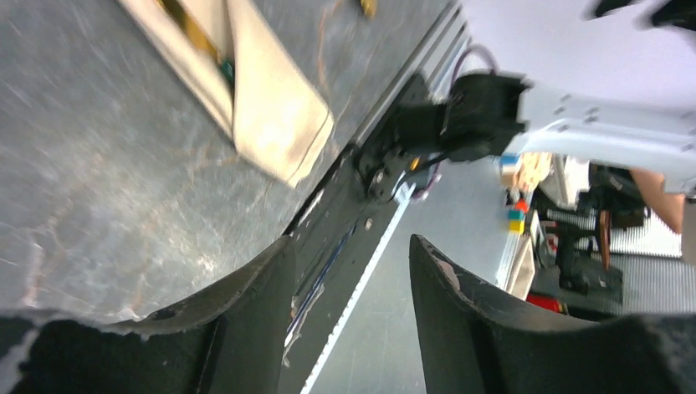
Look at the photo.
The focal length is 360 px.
what is the distance from camera to the spot at (338, 263) minus the distance to the spot at (498, 321)
No need to be exact. -> Approximately 318 mm
Which of these is closer to the viewer: the spot at (241, 353) or the spot at (545, 256)? -> The spot at (241, 353)
I'd like the distance from the camera to the spot at (115, 299). No need to be exact. -> Approximately 228 mm
